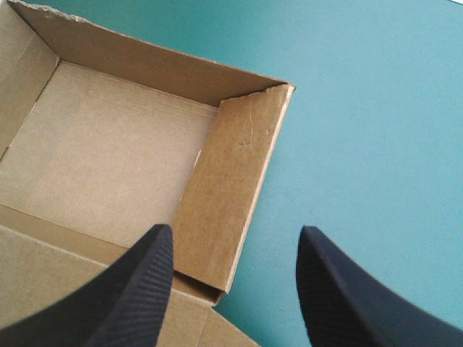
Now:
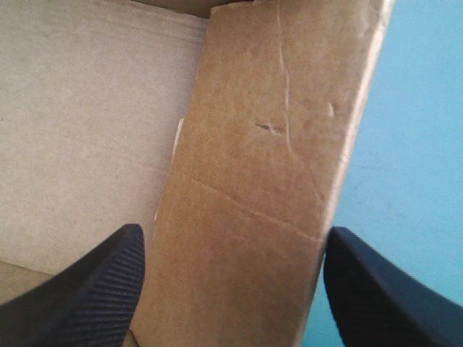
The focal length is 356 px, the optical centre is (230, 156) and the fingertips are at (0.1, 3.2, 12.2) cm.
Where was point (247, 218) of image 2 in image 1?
[230, 181]
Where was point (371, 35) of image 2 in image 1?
[282, 104]
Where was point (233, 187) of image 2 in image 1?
[225, 171]
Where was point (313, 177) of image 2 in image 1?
[259, 156]
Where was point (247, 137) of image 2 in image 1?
[233, 150]
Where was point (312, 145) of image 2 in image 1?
[260, 145]
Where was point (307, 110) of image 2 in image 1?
[259, 133]
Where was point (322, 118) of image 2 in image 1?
[264, 135]
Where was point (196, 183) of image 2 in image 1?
[206, 176]
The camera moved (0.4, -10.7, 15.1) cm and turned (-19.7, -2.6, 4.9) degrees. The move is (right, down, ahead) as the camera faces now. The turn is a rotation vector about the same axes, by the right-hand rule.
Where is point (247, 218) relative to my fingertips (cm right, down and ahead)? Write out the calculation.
In image 1: (230, 181)
Lens distortion: small
Without the rotation = (230, 181) rotated by (19.7, 2.6, -4.9) degrees = (243, 55)
Shift in y = 55 - 218 = -163 px
Pixels from centre = 55 - 156 = -101 px
Depth = (focal length * move down - pixels from centre * move ahead) / shift = (356 * (-10.7) - (-101) * 15.1) / (-163) = (-3809.2 - (-1525.1)) / (-163) = -2284.1 / (-163) = 14.0 cm
Right of the camera = (x - centre x) * depth / focal length = (247 - 230) * 14.0 / 356 = 0.7 cm
Down from the camera = (y - centre y) * depth / focal length = (218 - 156) * 14.0 / 356 = 2.4 cm
From the fingertips = (right, down, depth) - fingertips = (0.7, 2.4, 14.0) - (0.1, 3.2, 12.2) = (0.6, -0.8, 1.8) cm
Would the fingertips close on that exact spot? no
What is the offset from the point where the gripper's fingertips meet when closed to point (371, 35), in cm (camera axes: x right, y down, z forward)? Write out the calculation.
In image 1: (282, 104)
Lens distortion: small
Without the rotation = (282, 104) rotated by (19.7, 2.6, -4.9) degrees = (295, -40)
Shift in x = 295 - 371 = -76 px
Pixels from centre = 295 - 230 = 65 px
Depth = (focal length * move right - pixels from centre * move ahead) / shift = (356 * 0.4 - 65 * 15.1) / (-76) = (142.4 - 981.5) / (-76) = -839.1 / (-76) = 11.0 cm
Right of the camera = (x - centre x) * depth / focal length = (371 - 230) * 11.0 / 356 = 4.4 cm
Down from the camera = (y - centre y) * depth / focal length = (35 - 156) * 11.0 / 356 = -3.7 cm
From the fingertips = (right, down, depth) - fingertips = (4.4, -3.7, 11.0) - (0.1, 3.2, 12.2) = (4.3, -6.9, -1.2) cm
Would the fingertips close on that exact spot? no
